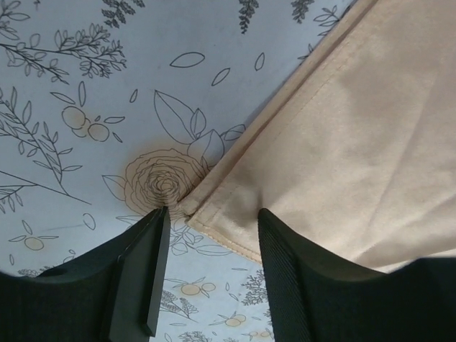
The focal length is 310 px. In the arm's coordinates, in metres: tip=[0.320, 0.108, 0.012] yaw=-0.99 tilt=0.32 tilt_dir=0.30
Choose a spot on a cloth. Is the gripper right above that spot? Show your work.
Cloth: pixel (378, 162)
Going straight down, the gripper lands at: (211, 211)
Error right in the picture: about 0.077 m
Error up in the picture: about 0.025 m
Picture right, in the arm's axes = (cos(yaw), sin(yaw)) = (cos(-0.99), sin(-0.99)) = (0.549, -0.836)
Picture up, in the arm's axes = (-sin(yaw), cos(yaw)) = (0.836, 0.549)
Move = error right * picture right + error up * picture up = 0.077 * (0.549, -0.836) + 0.025 * (0.836, 0.549) = (0.063, -0.051) m
Target = tip + move = (0.320, 0.108) + (0.063, -0.051) = (0.383, 0.057) m
Length of the move = sqrt(0.063^2 + (-0.051)^2) = 0.081 m
Lined up (within 0.02 m)? 0.081 >= 0.02, so no
